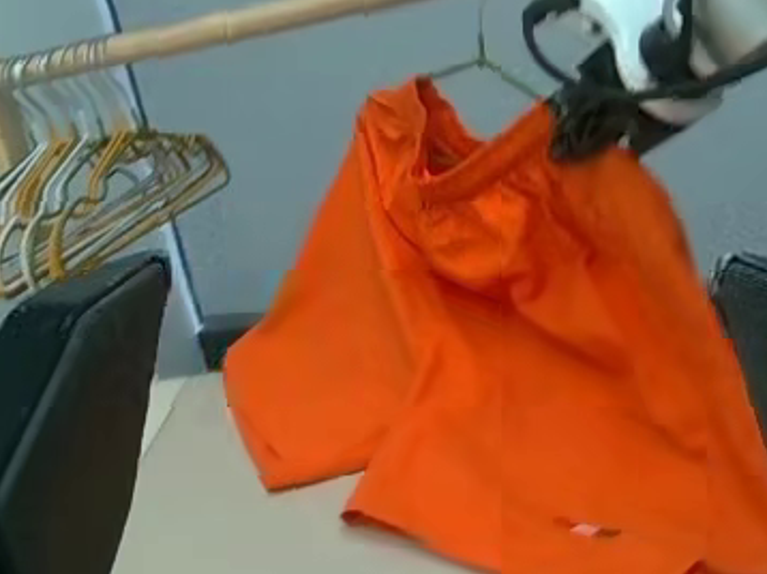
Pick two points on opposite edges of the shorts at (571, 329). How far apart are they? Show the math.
Actual size ≈ 24.8 cm
Edge pixels: (477, 568), (638, 162)
Apparent size = √((638 − 477)² + (568 − 162)²) = 437 px
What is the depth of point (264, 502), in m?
0.56
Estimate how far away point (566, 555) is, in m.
0.44
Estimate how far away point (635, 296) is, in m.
0.52
